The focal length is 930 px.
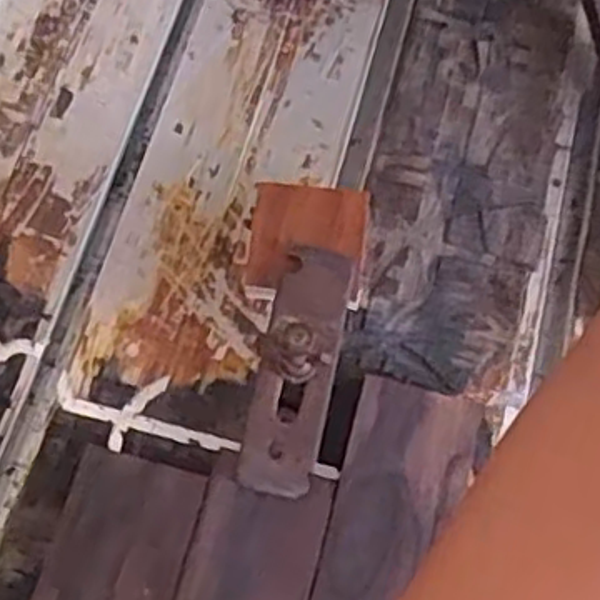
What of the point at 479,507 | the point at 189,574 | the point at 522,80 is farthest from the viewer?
the point at 522,80

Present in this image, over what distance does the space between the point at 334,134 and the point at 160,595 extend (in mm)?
217

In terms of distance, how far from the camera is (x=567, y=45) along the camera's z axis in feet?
1.50

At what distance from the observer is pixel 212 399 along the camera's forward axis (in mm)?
387

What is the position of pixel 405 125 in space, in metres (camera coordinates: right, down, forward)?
(0.050, -0.082, 0.438)

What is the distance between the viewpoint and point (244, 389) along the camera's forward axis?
388 millimetres

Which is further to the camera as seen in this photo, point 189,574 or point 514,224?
point 514,224

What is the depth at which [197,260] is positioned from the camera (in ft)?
1.34

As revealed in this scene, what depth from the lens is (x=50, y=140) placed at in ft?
1.40

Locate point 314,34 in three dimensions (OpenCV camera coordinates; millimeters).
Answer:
(7, -131, 455)

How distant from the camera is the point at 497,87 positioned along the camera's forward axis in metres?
0.45

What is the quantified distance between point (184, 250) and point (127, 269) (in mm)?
26

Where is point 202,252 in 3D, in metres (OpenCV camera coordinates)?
(-0.043, -0.021, 0.412)

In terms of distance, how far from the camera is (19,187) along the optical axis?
41.9 centimetres

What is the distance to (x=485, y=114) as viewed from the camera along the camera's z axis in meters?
0.44

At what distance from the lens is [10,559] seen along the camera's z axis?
36.0 cm

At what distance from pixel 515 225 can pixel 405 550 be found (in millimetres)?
152

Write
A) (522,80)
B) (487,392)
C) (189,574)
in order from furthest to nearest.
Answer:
(522,80) → (487,392) → (189,574)

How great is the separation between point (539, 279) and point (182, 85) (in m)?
0.19

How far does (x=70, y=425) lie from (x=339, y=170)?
6.54 inches

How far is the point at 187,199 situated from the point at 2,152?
3.56 inches

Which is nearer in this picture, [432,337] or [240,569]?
[240,569]

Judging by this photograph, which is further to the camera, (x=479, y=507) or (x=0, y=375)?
(x=0, y=375)
